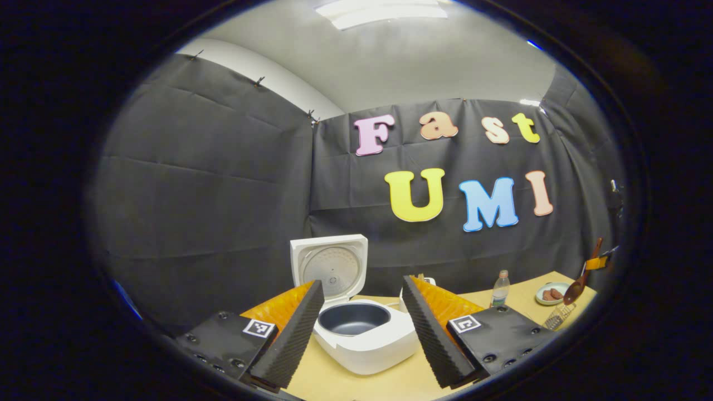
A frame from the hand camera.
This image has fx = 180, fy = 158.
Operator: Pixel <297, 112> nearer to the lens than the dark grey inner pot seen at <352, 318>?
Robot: no
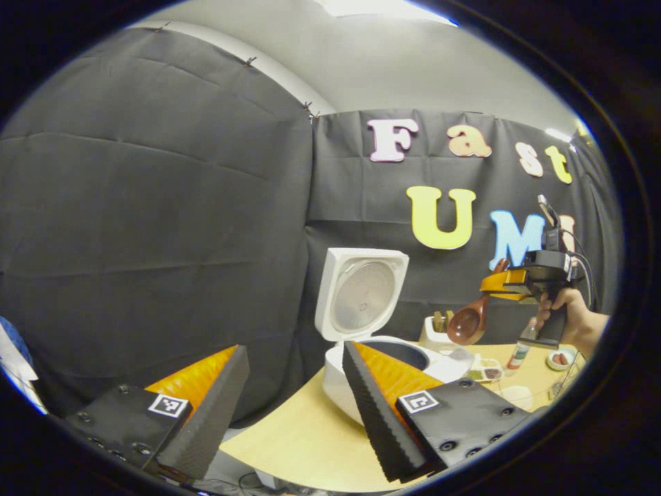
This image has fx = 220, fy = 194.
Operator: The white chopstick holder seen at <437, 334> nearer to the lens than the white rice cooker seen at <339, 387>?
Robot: no
